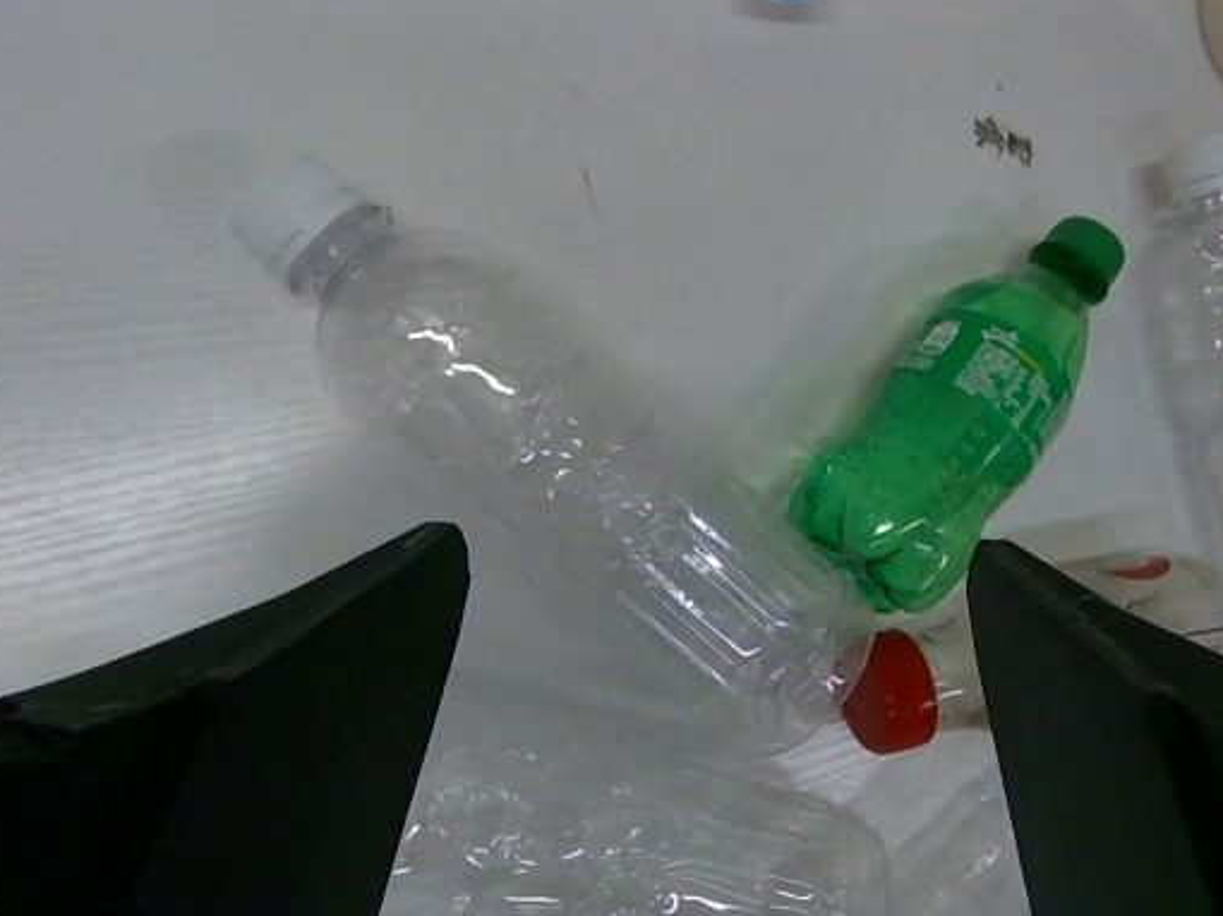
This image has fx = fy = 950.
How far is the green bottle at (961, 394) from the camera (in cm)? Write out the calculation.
Actual size ≈ 5.5 cm
Opposite edges: (906, 349), (1038, 457)
Apparent size = sqrt((1038 - 906)^2 + (457 - 349)^2) = 171 px
Distance from the camera = focal length * actual size / apparent size = 950 * 5.5 / 171 = 30.6 cm
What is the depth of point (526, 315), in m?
0.299
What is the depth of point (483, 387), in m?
0.293
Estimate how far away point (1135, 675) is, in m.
0.087
